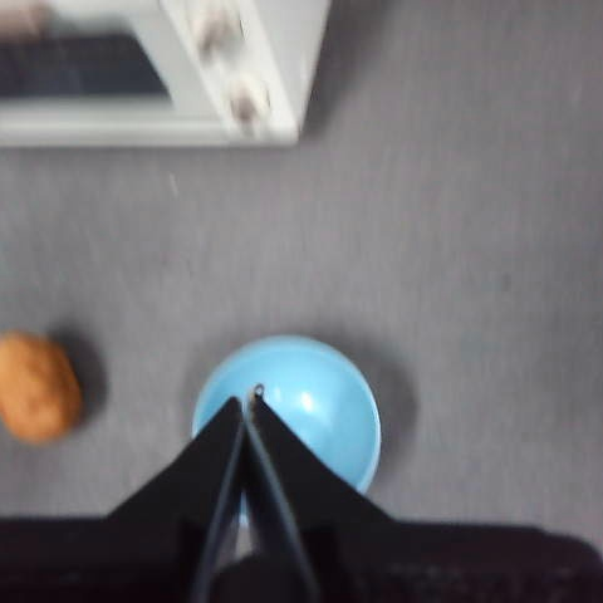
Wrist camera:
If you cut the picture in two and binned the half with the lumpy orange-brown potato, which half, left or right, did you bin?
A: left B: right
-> A
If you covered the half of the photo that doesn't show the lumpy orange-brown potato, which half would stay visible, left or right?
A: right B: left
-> B
